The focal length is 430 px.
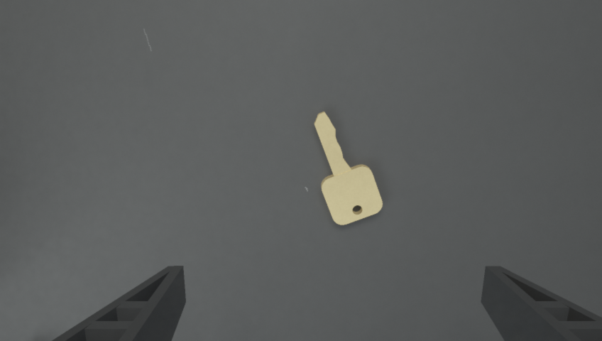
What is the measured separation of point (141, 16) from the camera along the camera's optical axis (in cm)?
15.1

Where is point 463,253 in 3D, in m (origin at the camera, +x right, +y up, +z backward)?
(0.069, -0.035, -0.182)

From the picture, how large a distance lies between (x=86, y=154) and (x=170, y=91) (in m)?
0.041

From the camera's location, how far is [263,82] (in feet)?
0.522

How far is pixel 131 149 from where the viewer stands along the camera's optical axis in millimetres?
165

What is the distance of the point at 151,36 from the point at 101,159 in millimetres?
51

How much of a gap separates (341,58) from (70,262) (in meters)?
0.136

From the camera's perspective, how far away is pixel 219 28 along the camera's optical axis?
15.3cm

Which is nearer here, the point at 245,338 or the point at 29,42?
the point at 29,42

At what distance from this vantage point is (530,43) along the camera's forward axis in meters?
0.158

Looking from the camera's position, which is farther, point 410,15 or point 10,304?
point 10,304

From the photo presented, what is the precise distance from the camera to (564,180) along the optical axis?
0.570 feet

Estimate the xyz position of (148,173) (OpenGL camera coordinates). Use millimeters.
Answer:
(-59, -1, -168)

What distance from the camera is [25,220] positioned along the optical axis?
0.172 meters

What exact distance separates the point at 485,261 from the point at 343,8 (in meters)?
0.119

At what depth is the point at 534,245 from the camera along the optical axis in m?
0.182

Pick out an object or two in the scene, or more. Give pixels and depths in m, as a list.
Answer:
- key [346, 180]: 0.168 m

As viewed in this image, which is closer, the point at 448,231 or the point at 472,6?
the point at 472,6
